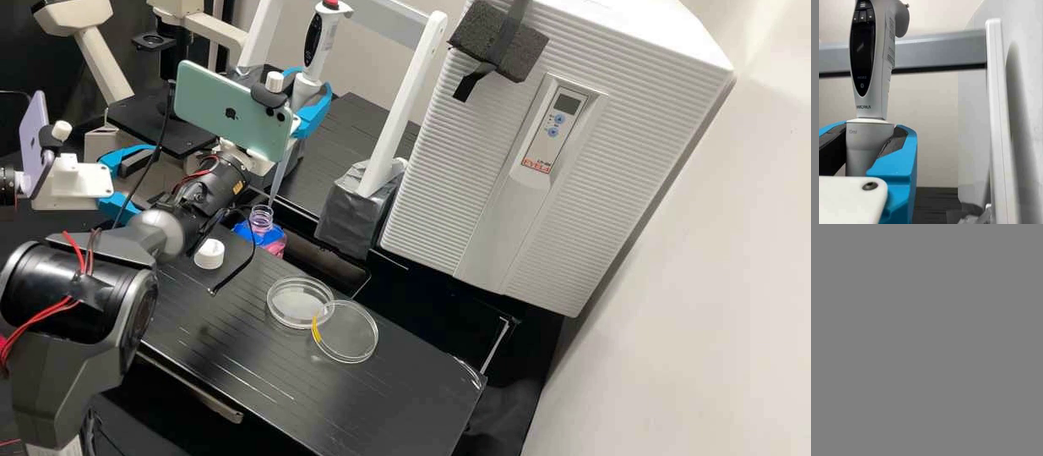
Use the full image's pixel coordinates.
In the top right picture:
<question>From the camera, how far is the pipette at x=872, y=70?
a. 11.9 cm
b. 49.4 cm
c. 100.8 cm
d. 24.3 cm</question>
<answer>a.</answer>
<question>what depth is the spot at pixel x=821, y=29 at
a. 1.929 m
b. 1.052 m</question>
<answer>b.</answer>
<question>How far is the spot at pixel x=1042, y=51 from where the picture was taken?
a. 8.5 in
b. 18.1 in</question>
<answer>a.</answer>
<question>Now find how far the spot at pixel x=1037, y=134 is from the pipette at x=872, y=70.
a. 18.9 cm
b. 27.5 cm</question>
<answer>a.</answer>
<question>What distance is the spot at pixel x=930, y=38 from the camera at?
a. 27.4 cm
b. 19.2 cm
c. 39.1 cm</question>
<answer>a.</answer>
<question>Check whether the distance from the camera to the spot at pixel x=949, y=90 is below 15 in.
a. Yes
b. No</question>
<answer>b.</answer>
